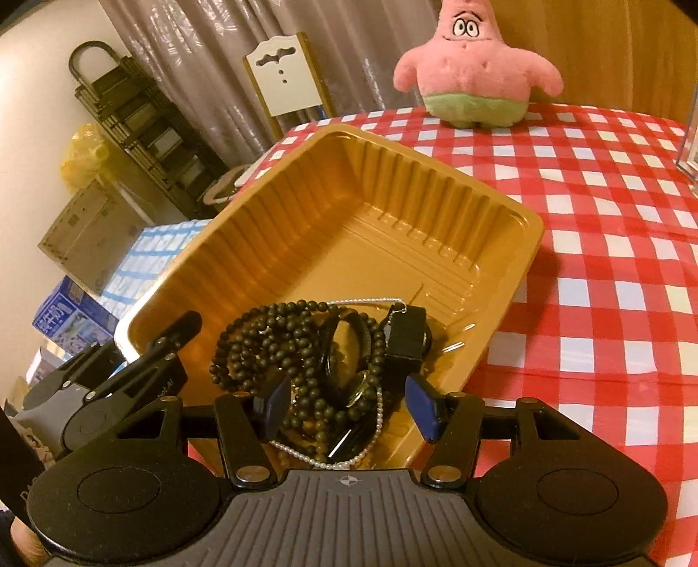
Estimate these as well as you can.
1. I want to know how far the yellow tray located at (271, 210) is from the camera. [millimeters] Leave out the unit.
263
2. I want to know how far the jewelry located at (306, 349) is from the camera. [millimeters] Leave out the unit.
215
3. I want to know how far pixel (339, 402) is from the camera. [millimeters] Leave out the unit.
204
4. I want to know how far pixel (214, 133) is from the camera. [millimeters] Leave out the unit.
1767
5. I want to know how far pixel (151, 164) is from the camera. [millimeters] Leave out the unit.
1585
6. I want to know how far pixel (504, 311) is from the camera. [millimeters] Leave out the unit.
184
